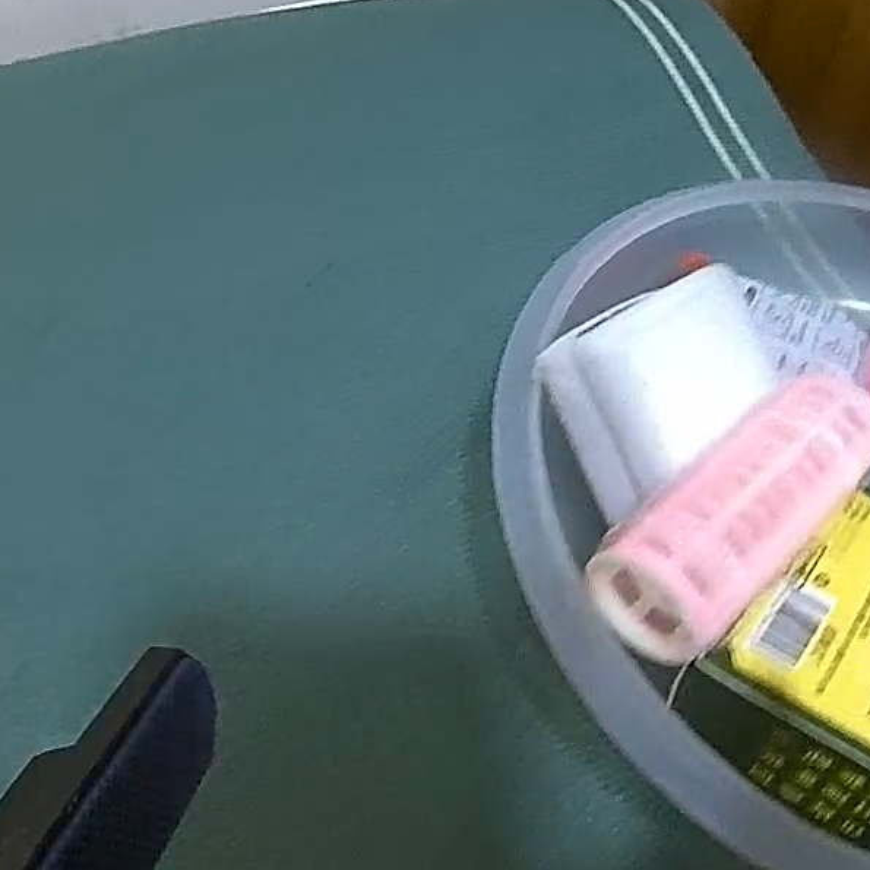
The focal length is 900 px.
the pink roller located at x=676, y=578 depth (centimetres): 14.2
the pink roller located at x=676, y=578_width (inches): 1.0
